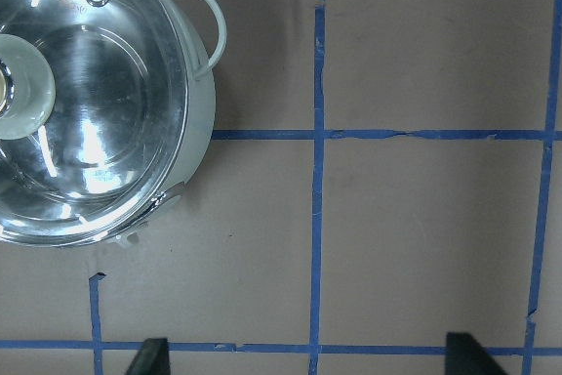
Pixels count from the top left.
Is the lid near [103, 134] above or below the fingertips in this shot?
Above.
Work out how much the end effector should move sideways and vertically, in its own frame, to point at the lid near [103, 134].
Left 15.4 centimeters, up 7.3 centimeters.
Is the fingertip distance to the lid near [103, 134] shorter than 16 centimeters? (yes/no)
No.
